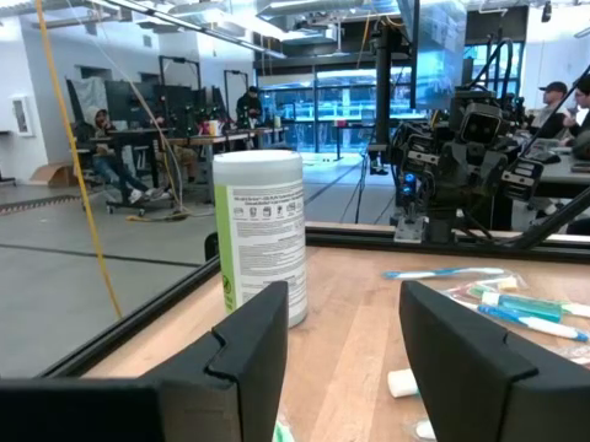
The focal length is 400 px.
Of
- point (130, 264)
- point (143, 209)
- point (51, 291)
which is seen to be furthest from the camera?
point (143, 209)

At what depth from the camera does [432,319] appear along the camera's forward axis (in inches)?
3.29

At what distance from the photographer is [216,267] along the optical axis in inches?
26.68

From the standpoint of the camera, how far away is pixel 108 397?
3.6 cm

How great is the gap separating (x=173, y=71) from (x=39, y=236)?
9.640ft

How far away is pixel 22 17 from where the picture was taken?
545.1cm

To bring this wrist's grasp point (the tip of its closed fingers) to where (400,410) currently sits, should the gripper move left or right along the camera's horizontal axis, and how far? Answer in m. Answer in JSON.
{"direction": "right", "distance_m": 0.081}

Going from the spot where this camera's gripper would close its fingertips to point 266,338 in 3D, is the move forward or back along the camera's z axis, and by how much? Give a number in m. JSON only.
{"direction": "back", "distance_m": 0.033}

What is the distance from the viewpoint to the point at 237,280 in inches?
18.66

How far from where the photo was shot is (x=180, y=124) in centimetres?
490.9

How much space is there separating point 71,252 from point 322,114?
11.377 feet

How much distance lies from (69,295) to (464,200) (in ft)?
8.531

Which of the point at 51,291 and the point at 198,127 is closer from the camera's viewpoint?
the point at 51,291

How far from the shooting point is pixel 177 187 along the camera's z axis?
4.696m

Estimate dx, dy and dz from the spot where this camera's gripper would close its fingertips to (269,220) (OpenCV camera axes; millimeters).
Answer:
(-41, -21, 340)

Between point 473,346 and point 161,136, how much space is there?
493.8 cm

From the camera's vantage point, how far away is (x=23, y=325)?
220.2cm

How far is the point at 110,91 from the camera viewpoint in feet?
15.388

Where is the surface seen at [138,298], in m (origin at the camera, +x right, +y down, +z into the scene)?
(-0.976, 0.487, 2.499)

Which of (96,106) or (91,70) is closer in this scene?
(96,106)

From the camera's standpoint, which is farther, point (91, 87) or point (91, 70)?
point (91, 70)

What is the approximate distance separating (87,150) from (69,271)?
2.301 m

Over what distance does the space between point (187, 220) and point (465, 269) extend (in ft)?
12.764

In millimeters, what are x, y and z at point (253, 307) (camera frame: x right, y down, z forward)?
(-9, 19, 87)

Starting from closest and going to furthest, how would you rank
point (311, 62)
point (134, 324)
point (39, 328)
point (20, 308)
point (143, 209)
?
1. point (134, 324)
2. point (39, 328)
3. point (20, 308)
4. point (143, 209)
5. point (311, 62)

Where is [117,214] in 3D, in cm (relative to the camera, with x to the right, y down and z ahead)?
(-203.1, -7.8, 460.1)

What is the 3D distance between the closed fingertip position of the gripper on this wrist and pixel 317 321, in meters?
0.415
